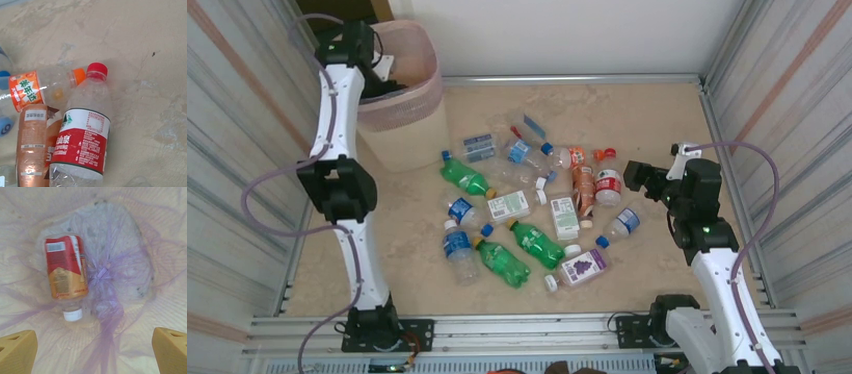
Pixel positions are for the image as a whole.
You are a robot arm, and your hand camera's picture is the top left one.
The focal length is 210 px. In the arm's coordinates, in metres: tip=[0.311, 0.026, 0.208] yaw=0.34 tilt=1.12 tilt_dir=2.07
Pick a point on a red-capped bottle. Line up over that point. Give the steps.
Red-capped bottle: pixel (82, 147)
Going straight down, the gripper lands at: (132, 185)
Error right in the image ≈ -0.047 m
Error up in the image ≈ 0.037 m
Image right, in the arm's axes = (cos(yaw), sin(yaw)) = (cos(0.34), sin(0.34)) = (0.943, 0.333)
Image up, in the arm's axes = (-sin(yaw), cos(yaw)) = (-0.333, 0.943)
Move = error right · image right + error up · image up = -0.047 · (0.943, 0.333) + 0.037 · (-0.333, 0.943) = (-0.057, 0.019) m
New position = tip + move = (0.311, 0.026) + (-0.057, 0.019) = (0.254, 0.045) m
Distance to move = √((-0.057)² + 0.019²) = 0.060 m
Lined up already (within 0.02 m)? 0.060 ≥ 0.02, so no
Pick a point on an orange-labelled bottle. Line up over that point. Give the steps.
Orange-labelled bottle: pixel (32, 91)
Going straight down, the gripper lands at: (132, 185)
Error right in the image ≈ -0.126 m
Error up in the image ≈ 0.122 m
Image right, in the arm's axes = (cos(yaw), sin(yaw)) = (cos(0.34), sin(0.34)) = (0.943, 0.333)
Image up, in the arm's axes = (-sin(yaw), cos(yaw)) = (-0.333, 0.943)
Move = error right · image right + error up · image up = -0.126 · (0.943, 0.333) + 0.122 · (-0.333, 0.943) = (-0.159, 0.073) m
New position = tip + move = (0.311, 0.026) + (-0.159, 0.073) = (0.152, 0.099) m
Distance to move = √((-0.159)² + 0.073²) = 0.175 m
Lined up already (within 0.02 m)? 0.175 ≥ 0.02, so no
